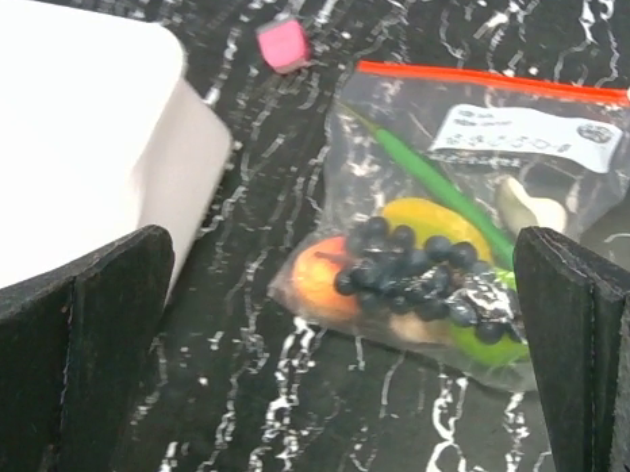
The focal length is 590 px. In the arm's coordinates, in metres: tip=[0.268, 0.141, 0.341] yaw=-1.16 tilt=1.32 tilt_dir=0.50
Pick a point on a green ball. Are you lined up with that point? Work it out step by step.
Green ball: pixel (498, 353)
Where the gripper would land, going straight down: (481, 357)
Gap right in the picture ≈ 0.012 m
Gap up in the picture ≈ 0.002 m
Picture right, in the arm's axes = (cos(yaw), sin(yaw)) = (cos(-1.16), sin(-1.16)) = (0.399, -0.917)
Picture up, in the arm's axes = (-sin(yaw), cos(yaw)) = (0.917, 0.399)
Move = gap right · picture right + gap up · picture up = 0.012 · (0.399, -0.917) + 0.002 · (0.917, 0.399) = (0.007, -0.010) m
Target = tip + move = (0.268, 0.141) + (0.007, -0.010) = (0.275, 0.131) m
Length of the move = √(0.007² + (-0.010)²) = 0.012 m
Lined up (within 0.02 m)? 0.012 < 0.02, so yes
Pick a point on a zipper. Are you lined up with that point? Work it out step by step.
Zipper: pixel (569, 92)
Where the gripper would land, going straight down: (481, 357)
Gap right in the picture ≈ 0.088 m
Gap up in the picture ≈ 0.216 m
Picture right, in the arm's axes = (cos(yaw), sin(yaw)) = (cos(-1.16), sin(-1.16)) = (0.399, -0.917)
Picture up, in the arm's axes = (-sin(yaw), cos(yaw)) = (0.917, 0.399)
Move = gap right · picture right + gap up · picture up = 0.088 · (0.399, -0.917) + 0.216 · (0.917, 0.399) = (0.233, 0.005) m
Target = tip + move = (0.268, 0.141) + (0.233, 0.005) = (0.501, 0.146) m
Length of the move = √(0.233² + 0.005²) = 0.233 m
Lined up (within 0.02 m)? 0.233 ≥ 0.02, so no
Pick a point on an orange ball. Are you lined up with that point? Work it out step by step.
Orange ball: pixel (323, 302)
Where the gripper would land, going straight down: (481, 357)
Gap right in the picture ≈ -0.112 m
Gap up in the picture ≈ 0.044 m
Picture right, in the arm's axes = (cos(yaw), sin(yaw)) = (cos(-1.16), sin(-1.16)) = (0.399, -0.917)
Picture up, in the arm's axes = (-sin(yaw), cos(yaw)) = (0.917, 0.399)
Move = gap right · picture right + gap up · picture up = -0.112 · (0.399, -0.917) + 0.044 · (0.917, 0.399) = (-0.004, 0.120) m
Target = tip + move = (0.268, 0.141) + (-0.004, 0.120) = (0.264, 0.261) m
Length of the move = √((-0.004)² + 0.120²) = 0.120 m
Lined up (within 0.02 m)? 0.120 ≥ 0.02, so no
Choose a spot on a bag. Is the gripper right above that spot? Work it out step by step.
Bag: pixel (475, 156)
Where the gripper would land, going straight down: (481, 357)
Gap right in the picture ≈ 0.003 m
Gap up in the picture ≈ 0.170 m
Picture right, in the arm's axes = (cos(yaw), sin(yaw)) = (cos(-1.16), sin(-1.16)) = (0.399, -0.917)
Picture up, in the arm's axes = (-sin(yaw), cos(yaw)) = (0.917, 0.399)
Move = gap right · picture right + gap up · picture up = 0.003 · (0.399, -0.917) + 0.170 · (0.917, 0.399) = (0.157, 0.065) m
Target = tip + move = (0.268, 0.141) + (0.157, 0.065) = (0.425, 0.206) m
Length of the move = √(0.157² + 0.065²) = 0.170 m
Lined up (within 0.02 m)? 0.170 ≥ 0.02, so no
